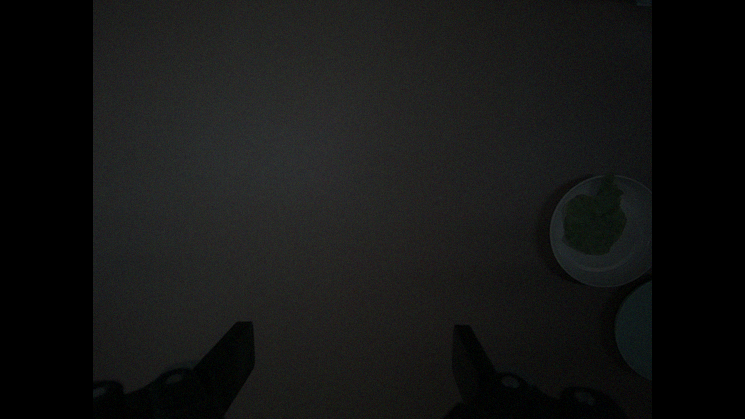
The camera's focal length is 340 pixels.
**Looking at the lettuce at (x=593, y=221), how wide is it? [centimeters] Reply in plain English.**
My estimate is 11.0 cm.

